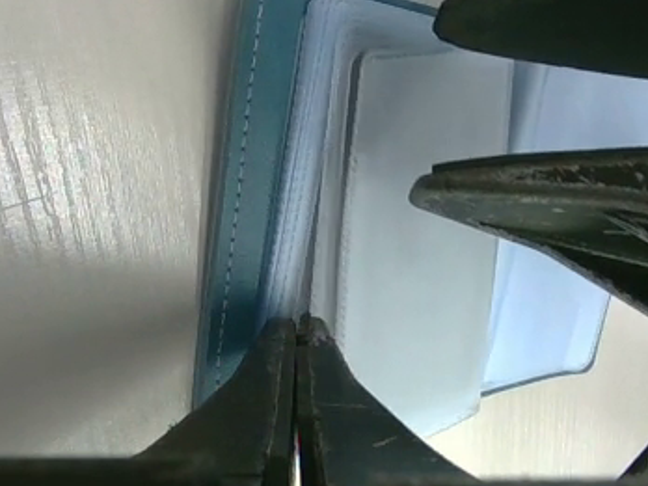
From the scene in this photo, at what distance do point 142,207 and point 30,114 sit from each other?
26 millimetres

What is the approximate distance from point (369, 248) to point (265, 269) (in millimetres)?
27

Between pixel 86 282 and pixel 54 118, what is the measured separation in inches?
1.11

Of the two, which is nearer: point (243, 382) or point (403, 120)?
point (243, 382)

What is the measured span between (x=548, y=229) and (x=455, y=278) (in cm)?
5.4

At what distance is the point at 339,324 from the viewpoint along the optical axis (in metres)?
0.157

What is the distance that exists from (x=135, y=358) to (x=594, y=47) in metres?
0.107

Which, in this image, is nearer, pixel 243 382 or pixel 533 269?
pixel 243 382

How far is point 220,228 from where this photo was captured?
13.8 centimetres

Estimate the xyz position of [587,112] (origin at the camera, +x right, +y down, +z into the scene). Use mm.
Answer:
(75, -37, 210)

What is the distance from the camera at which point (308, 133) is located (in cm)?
14.3

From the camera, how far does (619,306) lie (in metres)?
0.301

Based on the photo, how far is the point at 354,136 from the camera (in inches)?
5.96

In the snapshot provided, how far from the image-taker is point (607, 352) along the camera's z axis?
30.2cm

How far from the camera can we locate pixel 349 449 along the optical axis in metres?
0.081

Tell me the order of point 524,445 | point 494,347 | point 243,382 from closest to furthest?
point 243,382, point 494,347, point 524,445

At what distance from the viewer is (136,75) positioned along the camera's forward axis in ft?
0.396

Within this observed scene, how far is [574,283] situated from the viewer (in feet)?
0.777

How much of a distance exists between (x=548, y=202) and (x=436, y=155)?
0.176 ft

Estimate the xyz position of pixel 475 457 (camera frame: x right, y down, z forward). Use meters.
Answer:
(0.049, 0.070, 0.240)

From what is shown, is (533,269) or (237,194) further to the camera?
(533,269)

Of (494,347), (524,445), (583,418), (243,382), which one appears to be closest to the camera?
(243,382)

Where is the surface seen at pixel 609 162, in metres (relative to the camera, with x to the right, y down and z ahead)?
(0.043, -0.012, 0.112)
